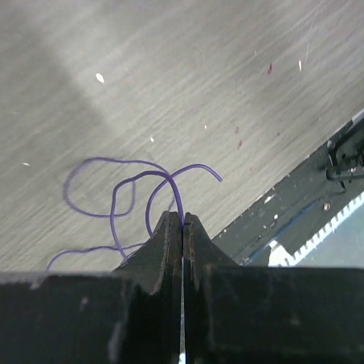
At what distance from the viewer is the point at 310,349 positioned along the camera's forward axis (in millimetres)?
29

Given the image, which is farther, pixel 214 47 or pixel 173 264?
pixel 214 47

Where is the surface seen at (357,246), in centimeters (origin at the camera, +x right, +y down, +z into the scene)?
(25.3, 9.3, 44.9)

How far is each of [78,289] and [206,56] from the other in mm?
247

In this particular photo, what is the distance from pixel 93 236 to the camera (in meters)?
0.268

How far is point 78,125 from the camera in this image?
0.230 meters

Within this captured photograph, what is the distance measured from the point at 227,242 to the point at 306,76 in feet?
0.607

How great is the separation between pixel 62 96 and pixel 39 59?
26 millimetres

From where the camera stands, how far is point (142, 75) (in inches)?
9.30

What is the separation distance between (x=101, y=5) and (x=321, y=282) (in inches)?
8.94

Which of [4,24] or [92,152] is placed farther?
[92,152]

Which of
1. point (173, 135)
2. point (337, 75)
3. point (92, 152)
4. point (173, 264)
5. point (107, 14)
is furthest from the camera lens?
point (337, 75)

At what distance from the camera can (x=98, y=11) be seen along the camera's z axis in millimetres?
208

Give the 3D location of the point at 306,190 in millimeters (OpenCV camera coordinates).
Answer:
(144, 10, 362)

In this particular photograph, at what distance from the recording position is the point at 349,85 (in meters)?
0.330

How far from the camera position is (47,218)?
0.807 feet

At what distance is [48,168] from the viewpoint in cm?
23.3

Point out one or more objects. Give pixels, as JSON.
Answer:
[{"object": "strand", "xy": [123, 195]}]
